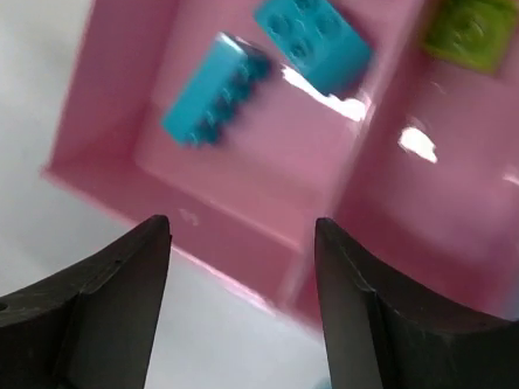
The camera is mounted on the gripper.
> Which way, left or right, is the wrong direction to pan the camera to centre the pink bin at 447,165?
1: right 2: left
2
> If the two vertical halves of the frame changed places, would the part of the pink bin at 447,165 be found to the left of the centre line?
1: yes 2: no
1
